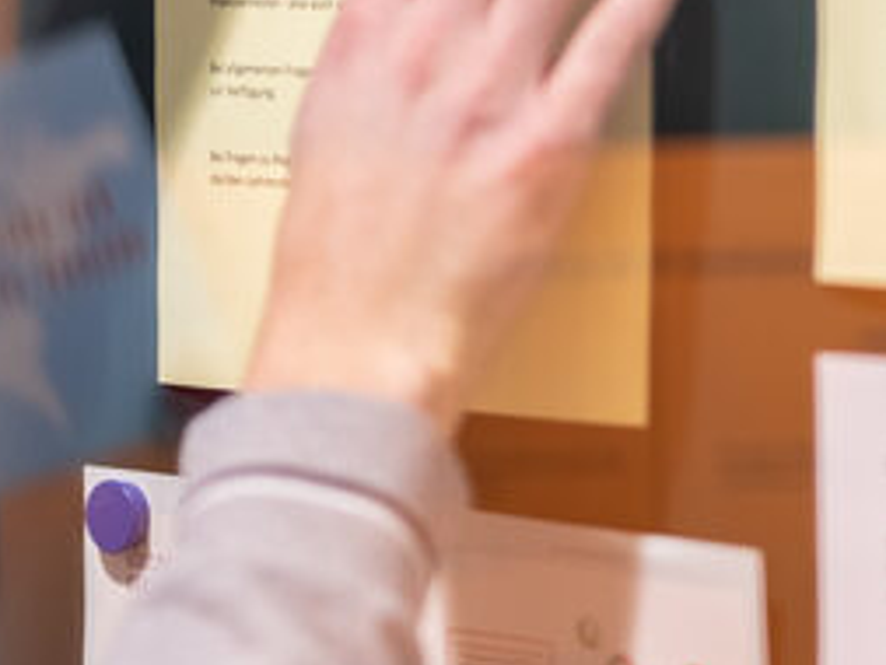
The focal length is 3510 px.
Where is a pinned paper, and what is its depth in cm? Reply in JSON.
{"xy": [29, 267], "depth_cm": 108.8}
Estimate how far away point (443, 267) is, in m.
0.961
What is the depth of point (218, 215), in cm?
105.7
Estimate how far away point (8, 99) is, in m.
1.089
